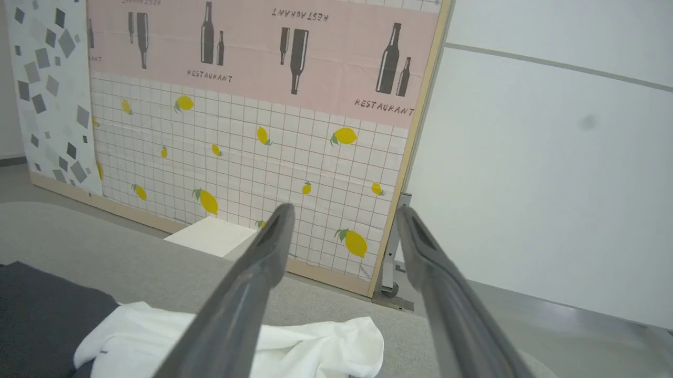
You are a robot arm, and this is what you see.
The distance between the lens and the white wall at (552, 157) is 35.1 inches.
From the white wall at (552, 157) to the garment at (294, 342) it is 41.2 inches.
The estimated depth of the garment at (294, 342) from the camera is 11.9 inches.
Of the spot at (138, 137) and the spot at (307, 312), nearest the camera position is the spot at (307, 312).
